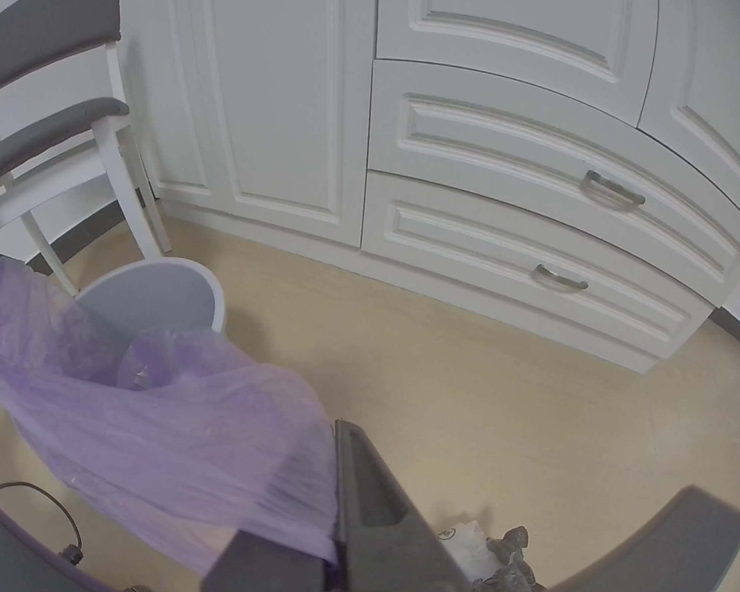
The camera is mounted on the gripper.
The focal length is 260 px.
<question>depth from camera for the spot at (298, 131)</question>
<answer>42.6 centimeters</answer>
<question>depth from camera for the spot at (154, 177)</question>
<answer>64.1 centimeters</answer>
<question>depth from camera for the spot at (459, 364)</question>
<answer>48.6 centimeters</answer>
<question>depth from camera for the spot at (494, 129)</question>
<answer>32.4 centimeters</answer>
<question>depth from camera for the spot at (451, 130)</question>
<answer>34.7 centimeters</answer>
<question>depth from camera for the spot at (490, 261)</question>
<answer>48.0 centimeters</answer>
